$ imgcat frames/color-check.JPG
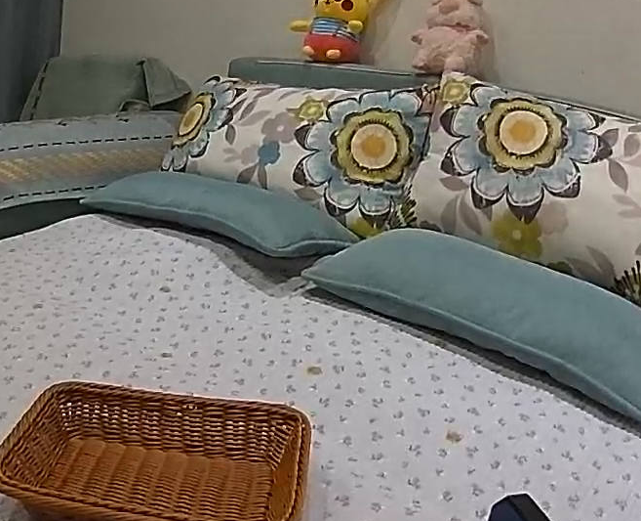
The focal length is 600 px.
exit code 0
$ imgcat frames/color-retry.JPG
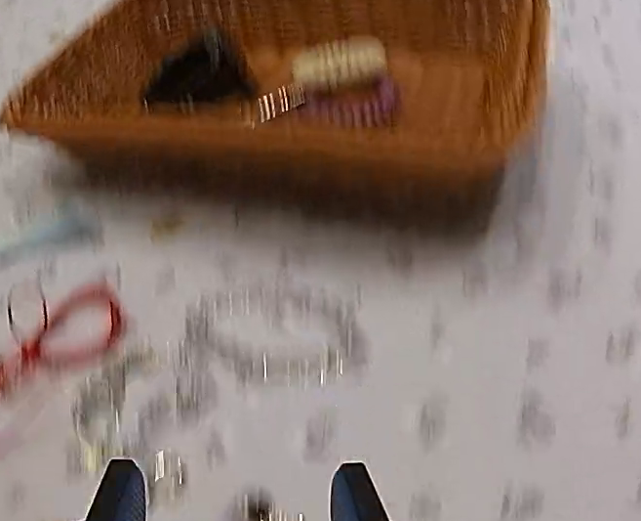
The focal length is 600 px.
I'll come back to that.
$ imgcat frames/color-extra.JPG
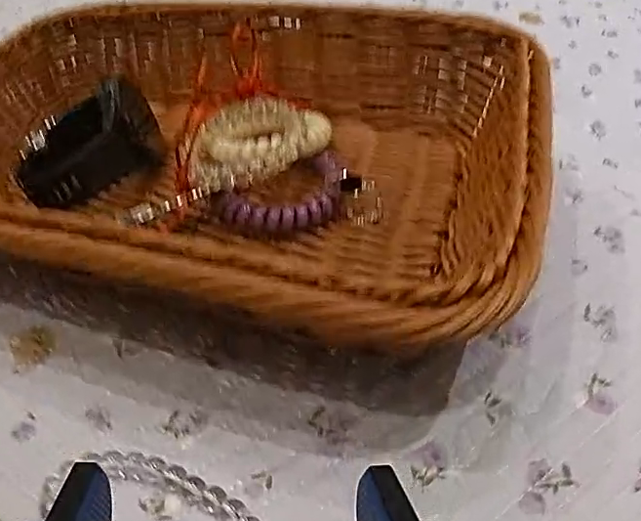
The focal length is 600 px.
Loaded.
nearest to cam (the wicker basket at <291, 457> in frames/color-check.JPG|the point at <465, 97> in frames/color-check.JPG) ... the wicker basket at <291, 457> in frames/color-check.JPG
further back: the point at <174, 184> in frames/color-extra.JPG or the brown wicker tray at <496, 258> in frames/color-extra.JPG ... the point at <174, 184> in frames/color-extra.JPG
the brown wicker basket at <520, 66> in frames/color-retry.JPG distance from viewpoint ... 0.246 metres
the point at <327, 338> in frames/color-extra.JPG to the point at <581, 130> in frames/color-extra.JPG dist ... 0.233 metres
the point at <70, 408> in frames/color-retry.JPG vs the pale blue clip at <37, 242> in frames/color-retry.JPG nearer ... the point at <70, 408> in frames/color-retry.JPG
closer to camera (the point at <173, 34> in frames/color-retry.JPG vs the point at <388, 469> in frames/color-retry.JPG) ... the point at <388, 469> in frames/color-retry.JPG
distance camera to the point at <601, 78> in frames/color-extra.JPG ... 0.383 metres
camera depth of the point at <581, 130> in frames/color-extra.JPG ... 0.334 metres
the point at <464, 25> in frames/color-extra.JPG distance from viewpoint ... 0.264 metres
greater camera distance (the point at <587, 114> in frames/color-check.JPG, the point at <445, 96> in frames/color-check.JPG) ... the point at <445, 96> in frames/color-check.JPG
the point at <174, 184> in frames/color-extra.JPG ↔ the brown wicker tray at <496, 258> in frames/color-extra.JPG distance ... 0.152 metres
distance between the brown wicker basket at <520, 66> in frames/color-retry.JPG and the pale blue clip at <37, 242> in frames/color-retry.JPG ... 0.263 metres
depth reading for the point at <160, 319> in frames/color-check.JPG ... 0.953 metres
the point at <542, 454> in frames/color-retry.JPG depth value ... 0.185 metres
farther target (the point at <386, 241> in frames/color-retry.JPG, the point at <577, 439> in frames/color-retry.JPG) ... the point at <386, 241> in frames/color-retry.JPG
